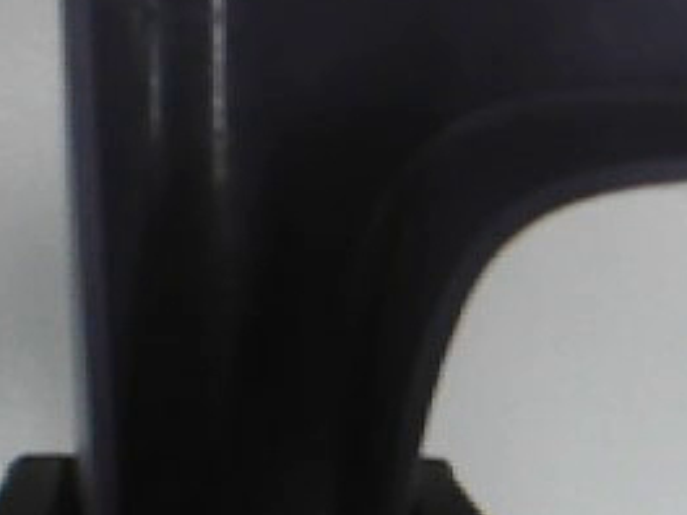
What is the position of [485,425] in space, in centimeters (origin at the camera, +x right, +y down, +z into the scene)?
(2.3, 2.8, 22.0)

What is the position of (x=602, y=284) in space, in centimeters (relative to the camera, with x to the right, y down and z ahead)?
(4.2, 0.4, 21.8)

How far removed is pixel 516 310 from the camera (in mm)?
217

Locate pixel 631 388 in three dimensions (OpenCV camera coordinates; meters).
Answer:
(0.048, 0.022, 0.223)

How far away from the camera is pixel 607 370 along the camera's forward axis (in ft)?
0.73

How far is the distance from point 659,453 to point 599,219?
0.04 meters

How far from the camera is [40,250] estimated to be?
0.20 meters

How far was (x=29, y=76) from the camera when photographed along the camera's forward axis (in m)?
0.20

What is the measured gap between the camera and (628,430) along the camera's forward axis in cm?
22.4

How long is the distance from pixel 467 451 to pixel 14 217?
8.5cm

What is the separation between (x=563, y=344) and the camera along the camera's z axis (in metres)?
0.22

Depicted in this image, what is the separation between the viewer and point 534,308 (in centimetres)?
21.7

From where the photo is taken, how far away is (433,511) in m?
0.11

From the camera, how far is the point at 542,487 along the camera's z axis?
0.22 metres
